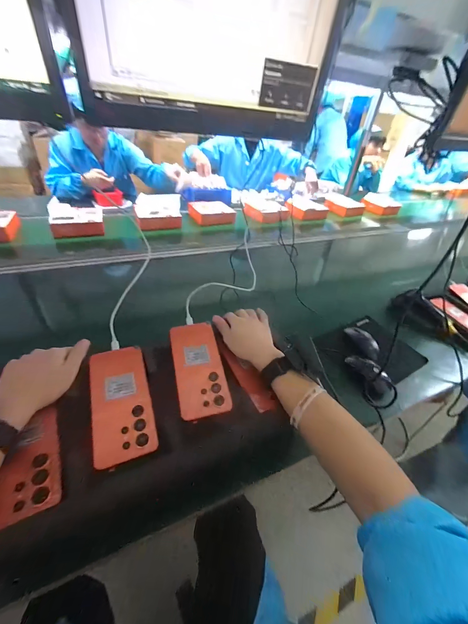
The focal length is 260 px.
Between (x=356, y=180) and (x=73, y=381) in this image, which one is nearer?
(x=73, y=381)

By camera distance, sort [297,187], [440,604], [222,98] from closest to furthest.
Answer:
1. [440,604]
2. [222,98]
3. [297,187]

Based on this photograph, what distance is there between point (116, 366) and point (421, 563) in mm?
401

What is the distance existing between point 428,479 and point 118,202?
174.8cm

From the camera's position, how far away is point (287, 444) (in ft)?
1.418

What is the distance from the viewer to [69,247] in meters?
1.062

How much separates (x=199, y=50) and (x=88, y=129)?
120.0 cm

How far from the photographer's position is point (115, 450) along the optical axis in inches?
12.93

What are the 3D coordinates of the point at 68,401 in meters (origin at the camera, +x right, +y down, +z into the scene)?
(-0.234, 0.128, 0.366)

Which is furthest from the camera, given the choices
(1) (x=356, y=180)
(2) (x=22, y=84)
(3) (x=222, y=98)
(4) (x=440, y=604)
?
(1) (x=356, y=180)

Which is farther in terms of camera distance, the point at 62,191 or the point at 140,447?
the point at 62,191

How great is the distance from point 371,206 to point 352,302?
106.9 centimetres

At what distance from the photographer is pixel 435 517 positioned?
226mm

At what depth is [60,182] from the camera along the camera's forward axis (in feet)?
4.253

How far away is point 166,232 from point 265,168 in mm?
987

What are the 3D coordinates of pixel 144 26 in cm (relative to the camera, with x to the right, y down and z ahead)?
(-10.9, -34.8, 31.4)

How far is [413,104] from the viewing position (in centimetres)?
94.3

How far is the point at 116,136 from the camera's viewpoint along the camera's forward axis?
1324 millimetres

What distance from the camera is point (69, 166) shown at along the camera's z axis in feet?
4.380

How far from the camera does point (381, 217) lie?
172.4 centimetres

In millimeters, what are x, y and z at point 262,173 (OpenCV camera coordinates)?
(195, -943, 1752)

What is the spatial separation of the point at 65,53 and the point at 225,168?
1567 mm

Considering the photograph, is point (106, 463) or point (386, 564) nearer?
point (386, 564)
